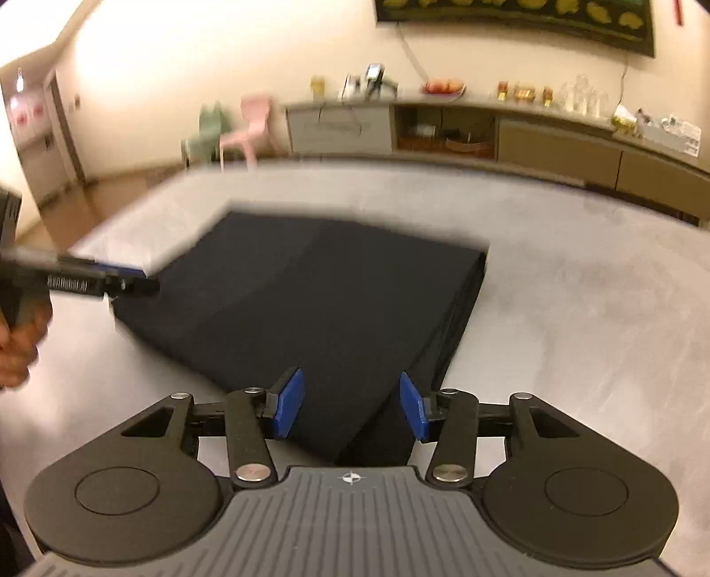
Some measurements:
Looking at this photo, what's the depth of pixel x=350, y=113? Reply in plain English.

It's 4.7 ft away.

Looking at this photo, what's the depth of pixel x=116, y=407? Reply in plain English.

It's 0.7 ft away.

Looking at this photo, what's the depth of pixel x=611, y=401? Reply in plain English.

It's 0.6 ft away.

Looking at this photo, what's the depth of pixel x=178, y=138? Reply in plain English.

It's 7.9 ft away.

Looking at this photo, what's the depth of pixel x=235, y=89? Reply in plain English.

It's 6.3 ft away.

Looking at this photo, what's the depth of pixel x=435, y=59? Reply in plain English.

It's 4.5 ft away.

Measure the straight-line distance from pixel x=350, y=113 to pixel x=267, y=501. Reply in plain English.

It comes to 5.4 ft.

